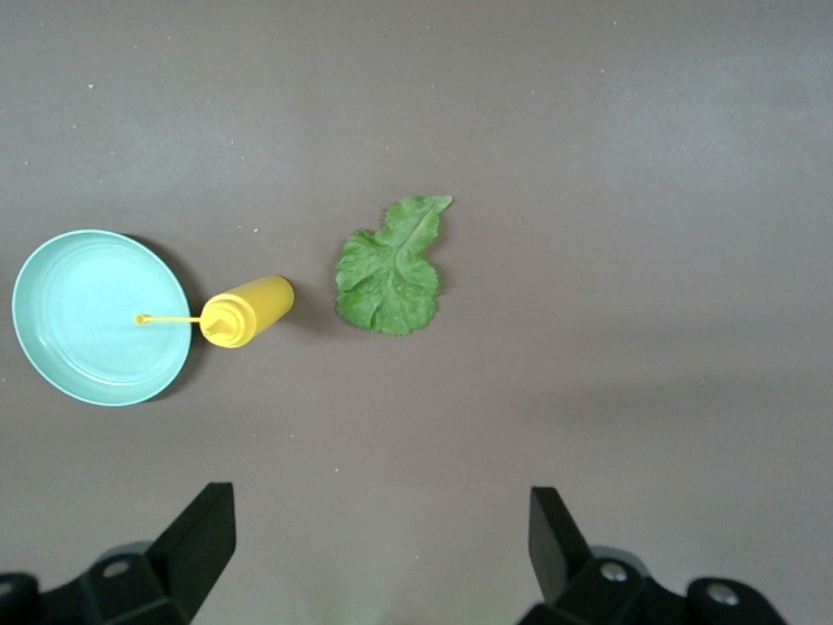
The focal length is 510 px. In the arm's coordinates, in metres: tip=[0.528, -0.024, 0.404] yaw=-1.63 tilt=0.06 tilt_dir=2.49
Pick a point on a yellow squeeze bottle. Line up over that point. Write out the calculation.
Yellow squeeze bottle: pixel (236, 315)
Going straight down, the gripper lands at: (418, 308)
Offset right in the picture ≈ -0.148 m
Offset up in the picture ≈ 0.017 m
Picture right, in the arm's axes = (cos(yaw), sin(yaw)) = (cos(-1.63), sin(-1.63)) = (-0.059, -0.998)
Picture up, in the arm's axes = (-sin(yaw), cos(yaw)) = (0.998, -0.059)
Move = offset right × picture right + offset up × picture up = -0.148 × (-0.059, -0.998) + 0.017 × (0.998, -0.059) = (0.026, 0.147) m
Goal = tip + move = (0.528, -0.024) + (0.026, 0.147) = (0.554, 0.123) m
Distance to move = √(0.026² + 0.147²) = 0.149 m
Lined up already (within 0.02 m)? 0.149 ≥ 0.02, so no
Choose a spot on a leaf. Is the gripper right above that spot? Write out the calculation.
Leaf: pixel (388, 285)
Going straight down, the gripper lands at: (418, 308)
Offset right in the picture ≈ -0.033 m
Offset up in the picture ≈ 0.026 m
Picture right, in the arm's axes = (cos(yaw), sin(yaw)) = (cos(-1.63), sin(-1.63)) = (-0.059, -0.998)
Picture up, in the arm's axes = (-sin(yaw), cos(yaw)) = (0.998, -0.059)
Move = offset right × picture right + offset up × picture up = -0.033 × (-0.059, -0.998) + 0.026 × (0.998, -0.059) = (0.028, 0.031) m
Goal = tip + move = (0.528, -0.024) + (0.028, 0.031) = (0.556, 0.007) m
Distance to move = √(0.028² + 0.031²) = 0.042 m
Lined up (within 0.02 m)? 0.042 ≥ 0.02, so no
